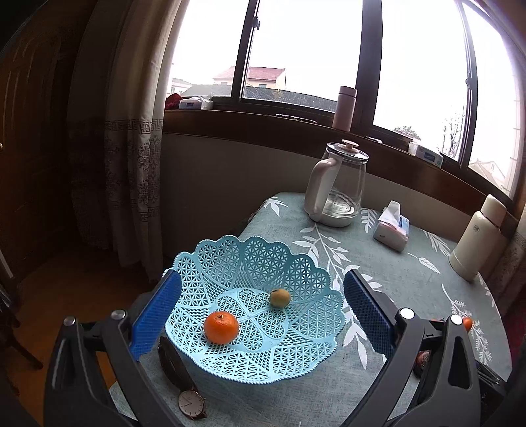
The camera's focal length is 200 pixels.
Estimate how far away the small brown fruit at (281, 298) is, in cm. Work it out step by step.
Actual span: about 2.8 cm
Edges: (269, 298), (290, 298)
Span in the image = 290 - 269 = 21 px
Distance from the camera = focal length * actual span / span in the image = 200 * 2.8 / 21 = 26.7 cm
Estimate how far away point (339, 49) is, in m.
0.582
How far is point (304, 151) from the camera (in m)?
0.663
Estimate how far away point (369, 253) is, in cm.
39.5
